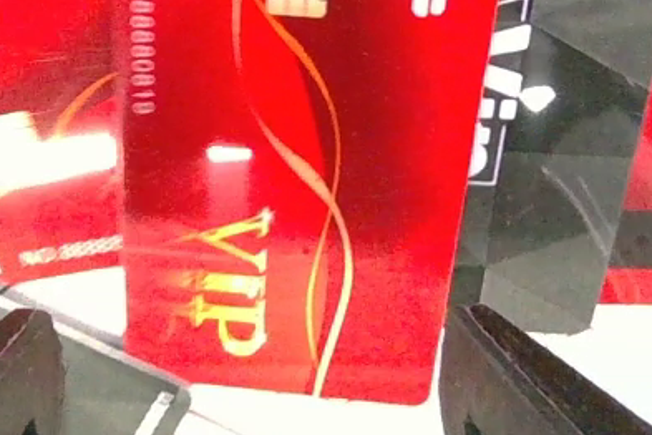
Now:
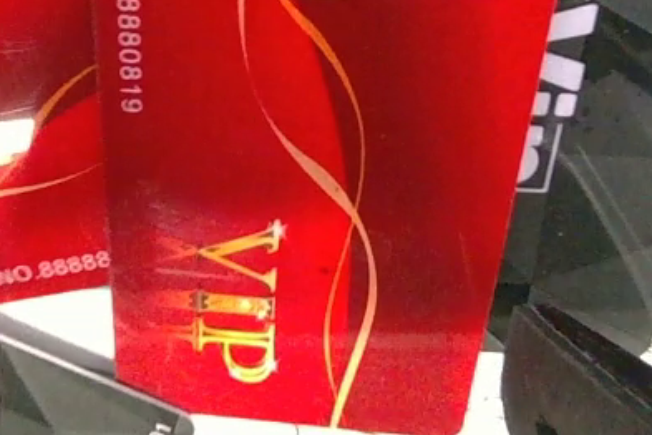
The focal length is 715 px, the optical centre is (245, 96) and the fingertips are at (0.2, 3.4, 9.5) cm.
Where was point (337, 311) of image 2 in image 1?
[317, 291]
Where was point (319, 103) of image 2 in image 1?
[301, 106]
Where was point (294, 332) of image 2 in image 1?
[280, 309]
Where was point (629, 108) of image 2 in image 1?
[562, 112]
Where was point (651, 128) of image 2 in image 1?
[580, 130]
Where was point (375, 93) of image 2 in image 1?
[348, 98]
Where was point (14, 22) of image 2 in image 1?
[46, 36]
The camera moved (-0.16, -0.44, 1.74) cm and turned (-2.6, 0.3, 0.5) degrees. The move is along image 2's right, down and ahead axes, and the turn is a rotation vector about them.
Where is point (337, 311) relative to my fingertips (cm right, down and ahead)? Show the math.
Match in image 1: (317, 291)
Lens distortion: small
With the camera's turn undone = (317, 291) rotated by (2.6, -0.3, -0.5) degrees = (314, 256)
Shift in y = 256 − 311 = -55 px
Pixels from centre = 256 − 96 = 160 px
Depth = (focal length × move down − pixels from centre × move ahead) / shift = (715 × (-0.44) − 160 × 1.74) / (-55) = (-314.6 − 278.4) / (-55) = -593 / (-55) = 10.8 cm
Right of the camera = (x − centre x) × depth / focal length = (337 − 245) × 10.8 / 715 = 1.4 cm
Down from the camera = (y − centre y) × depth / focal length = (311 − 96) × 10.8 / 715 = 3.2 cm
From the fingertips = (right, down, depth) − fingertips = (1.4, 3.2, 10.8) − (0.2, 3.4, 9.5) = (1.2, -0.2, 1.3) cm
Between the fingers? maybe
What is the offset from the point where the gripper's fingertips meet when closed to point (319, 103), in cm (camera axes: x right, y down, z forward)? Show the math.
Match in image 1: (301, 106)
Lens distortion: small
With the camera's turn undone = (301, 106) rotated by (2.6, -0.3, -0.5) degrees = (297, 73)
Shift in y = 73 − 103 = -30 px
Pixels from centre = 73 − 96 = -23 px
Depth = (focal length × move down − pixels from centre × move ahead) / shift = (715 × (-0.44) − (-23) × 1.74) / (-30) = (-314.6 − (-40.02)) / (-30) = -274.58 / (-30) = 9.2 cm
Right of the camera = (x − centre x) × depth / focal length = (319 − 245) × 9.2 / 715 = 1.0 cm
Down from the camera = (y − centre y) × depth / focal length = (103 − 96) × 9.2 / 715 = 0.1 cm
From the fingertips = (right, down, depth) − fingertips = (1.0, 0.1, 9.2) − (0.2, 3.4, 9.5) = (0.8, -3.3, -0.3) cm
Between the fingers? no
